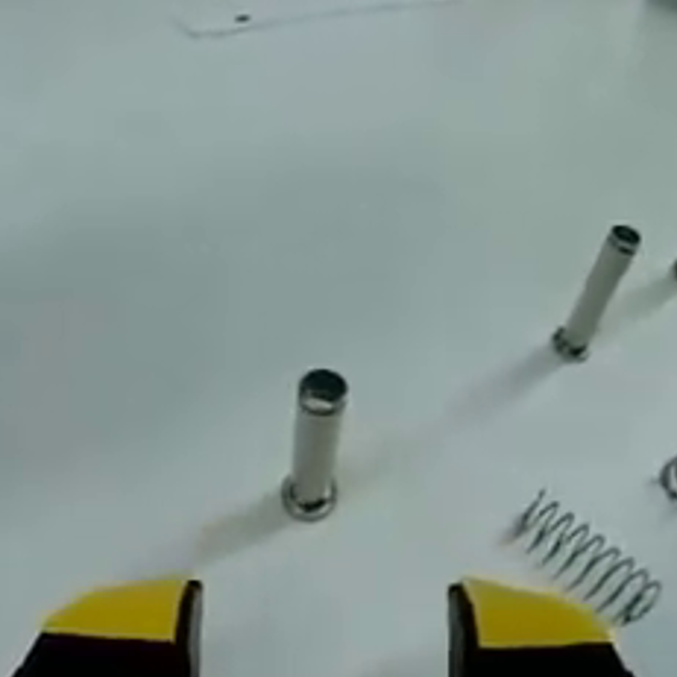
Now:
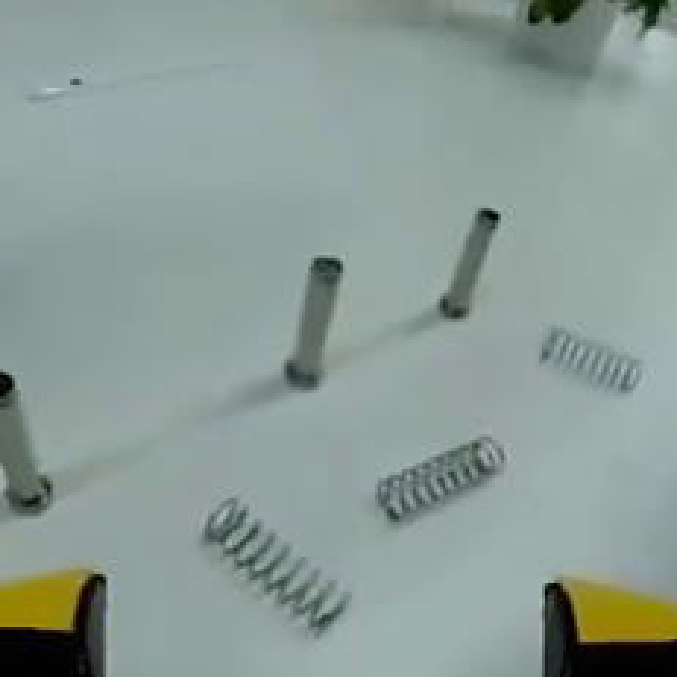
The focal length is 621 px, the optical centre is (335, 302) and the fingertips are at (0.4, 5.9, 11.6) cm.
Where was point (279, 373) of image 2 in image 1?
[546, 346]
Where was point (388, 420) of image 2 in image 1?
[654, 396]
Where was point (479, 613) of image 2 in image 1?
out of view
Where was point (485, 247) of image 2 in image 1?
out of view
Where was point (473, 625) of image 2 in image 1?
out of view
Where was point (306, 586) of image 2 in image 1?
[616, 576]
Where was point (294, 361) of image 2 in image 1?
[567, 333]
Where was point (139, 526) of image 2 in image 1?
[436, 525]
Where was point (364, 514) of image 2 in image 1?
[650, 498]
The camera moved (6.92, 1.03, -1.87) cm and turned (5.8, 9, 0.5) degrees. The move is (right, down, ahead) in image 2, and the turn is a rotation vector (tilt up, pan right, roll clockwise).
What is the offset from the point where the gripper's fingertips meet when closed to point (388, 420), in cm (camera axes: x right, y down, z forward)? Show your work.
In image 1: (654, 396)
Lens distortion: too large to triangulate
Depth by eye ~ 24.9 cm
Right of the camera = (x - centre x) * depth / focal length = (388 - 335) * 24.9 / 621 = 2.1 cm
Down from the camera = (y - centre y) * depth / focal length = (420 - 302) * 24.9 / 621 = 4.7 cm
From the fingertips = (right, down, depth) - fingertips = (2.1, 4.7, 24.9) - (0.4, 5.9, 11.6) = (1.7, -1.2, 13.3) cm
Is that point where the fingertips would close? no
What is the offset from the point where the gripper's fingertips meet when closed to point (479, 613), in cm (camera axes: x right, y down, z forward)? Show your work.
In image 1: out of view, so can't triangulate
Depth by eye ~ 18.7 cm
Right of the camera ~ 4.8 cm
Down from the camera ~ 10.5 cm
From the fingertips = (right, down, depth) - fingertips = (4.8, 10.5, 18.7) - (0.4, 5.9, 11.6) = (4.4, 4.6, 7.1) cm
Is that point where the fingertips would close? no
